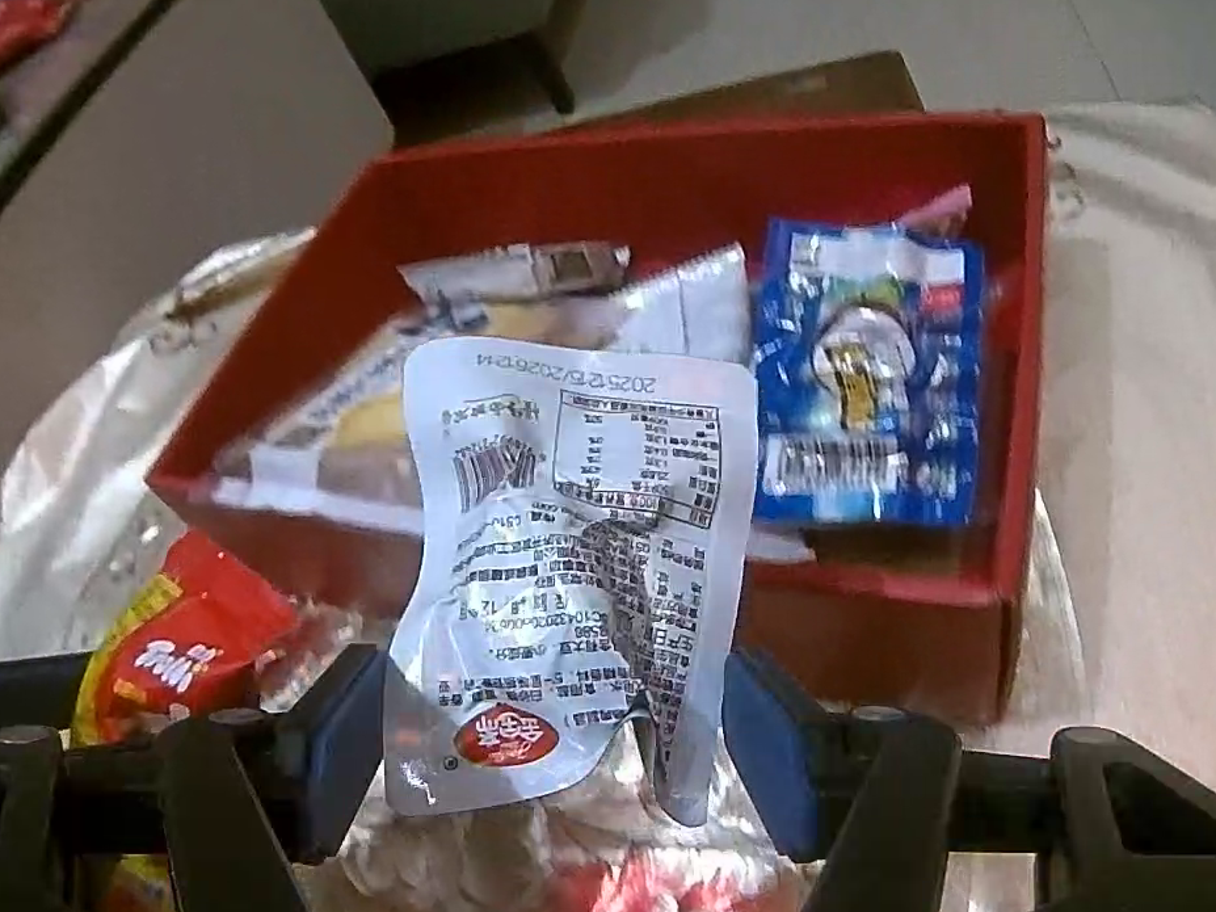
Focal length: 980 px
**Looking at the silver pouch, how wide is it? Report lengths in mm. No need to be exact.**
47mm.

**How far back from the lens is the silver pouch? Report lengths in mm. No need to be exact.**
142mm.

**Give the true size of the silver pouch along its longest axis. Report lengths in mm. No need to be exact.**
68mm.

